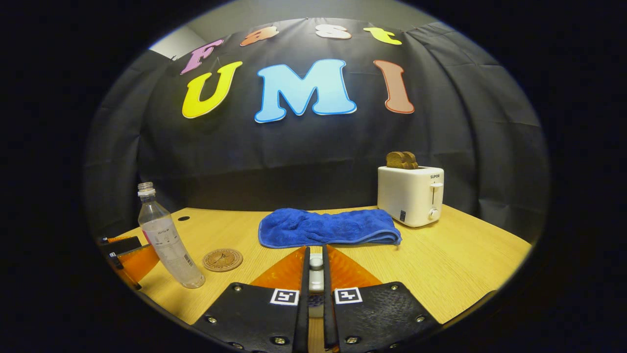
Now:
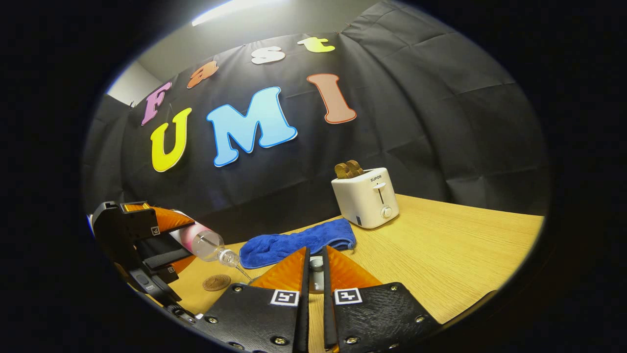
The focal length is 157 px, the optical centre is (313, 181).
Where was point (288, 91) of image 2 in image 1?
[353, 67]
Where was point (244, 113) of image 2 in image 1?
[301, 76]
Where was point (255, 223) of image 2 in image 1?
[281, 193]
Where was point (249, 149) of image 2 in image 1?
[299, 111]
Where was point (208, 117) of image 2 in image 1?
[260, 73]
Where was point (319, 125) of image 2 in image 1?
[376, 108]
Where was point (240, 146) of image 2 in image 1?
[290, 107]
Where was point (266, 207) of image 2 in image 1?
[300, 178]
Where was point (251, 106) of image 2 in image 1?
[311, 71]
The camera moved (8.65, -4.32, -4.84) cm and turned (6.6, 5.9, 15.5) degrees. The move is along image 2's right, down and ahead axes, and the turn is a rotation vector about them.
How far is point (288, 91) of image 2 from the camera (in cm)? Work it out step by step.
Match in image 1: (353, 67)
Lens distortion: too large to triangulate
Estimated depth ≈ 62.4 cm
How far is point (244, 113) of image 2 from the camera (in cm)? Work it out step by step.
Match in image 1: (301, 76)
Lens distortion: too large to triangulate
Estimated depth ≈ 58.8 cm
